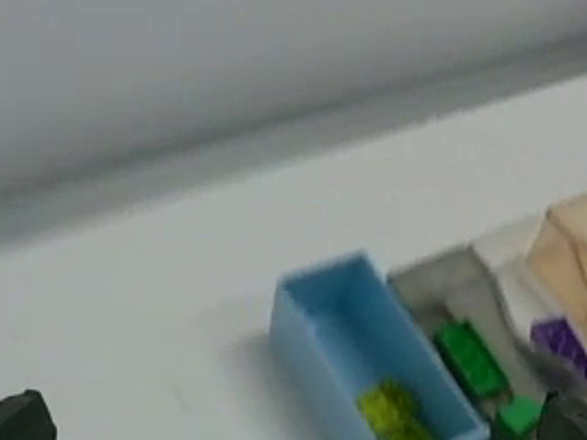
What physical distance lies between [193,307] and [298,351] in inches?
4.13

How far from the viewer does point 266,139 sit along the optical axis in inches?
32.22

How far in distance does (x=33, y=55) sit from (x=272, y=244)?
0.770 ft

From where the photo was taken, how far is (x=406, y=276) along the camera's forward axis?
65.0 centimetres

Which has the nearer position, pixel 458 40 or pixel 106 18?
pixel 106 18

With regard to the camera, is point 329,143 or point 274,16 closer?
point 274,16

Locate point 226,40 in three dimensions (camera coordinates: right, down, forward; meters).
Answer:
(-0.056, -0.151, 0.753)

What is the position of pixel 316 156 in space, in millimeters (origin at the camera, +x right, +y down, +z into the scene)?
(22, -57, 804)

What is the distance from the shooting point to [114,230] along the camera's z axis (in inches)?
28.02

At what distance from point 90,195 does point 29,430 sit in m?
0.610

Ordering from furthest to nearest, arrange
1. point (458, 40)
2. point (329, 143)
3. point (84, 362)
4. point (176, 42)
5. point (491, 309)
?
1. point (458, 40)
2. point (329, 143)
3. point (176, 42)
4. point (491, 309)
5. point (84, 362)

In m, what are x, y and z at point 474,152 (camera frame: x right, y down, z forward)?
(0.176, -0.065, 0.838)

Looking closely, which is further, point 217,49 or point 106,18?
point 217,49

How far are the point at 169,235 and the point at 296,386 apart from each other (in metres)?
0.175

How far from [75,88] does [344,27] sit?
10.16 inches

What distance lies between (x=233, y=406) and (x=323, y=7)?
371 millimetres

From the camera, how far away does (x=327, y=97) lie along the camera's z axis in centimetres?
86.6

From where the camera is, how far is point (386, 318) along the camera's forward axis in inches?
24.44

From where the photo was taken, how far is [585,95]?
0.927 metres

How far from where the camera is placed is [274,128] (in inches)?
32.81

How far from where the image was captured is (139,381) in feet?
2.028

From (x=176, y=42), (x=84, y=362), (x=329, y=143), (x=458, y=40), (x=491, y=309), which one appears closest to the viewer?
(x=84, y=362)

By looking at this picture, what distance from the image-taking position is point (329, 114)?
857 millimetres
